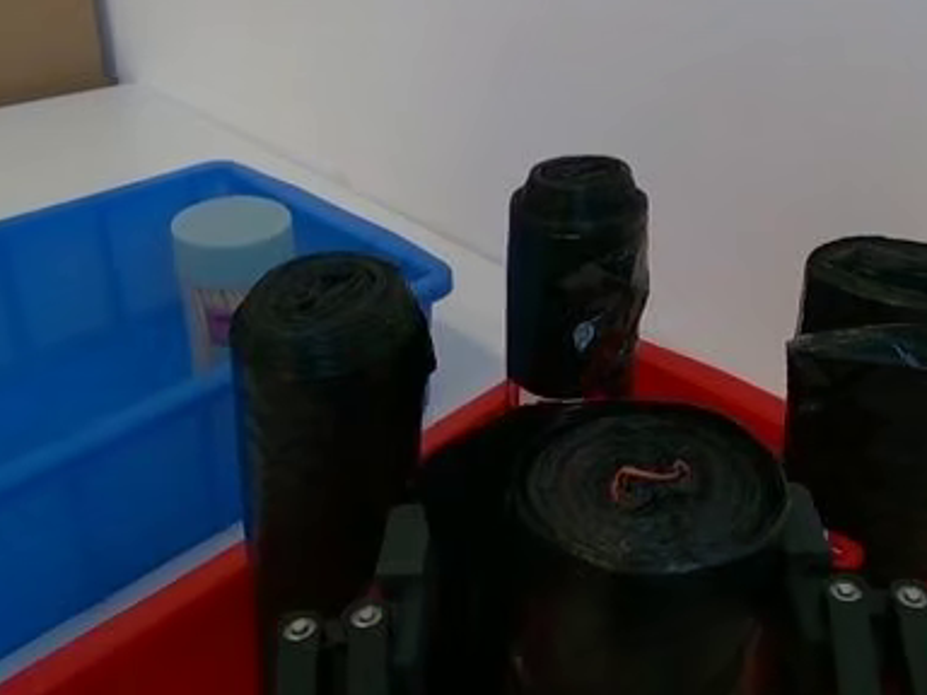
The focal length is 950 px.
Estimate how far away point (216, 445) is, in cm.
34.0
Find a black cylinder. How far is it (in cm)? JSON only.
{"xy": [578, 285], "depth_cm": 26.6}
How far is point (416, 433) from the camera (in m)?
0.21
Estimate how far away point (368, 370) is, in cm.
19.2
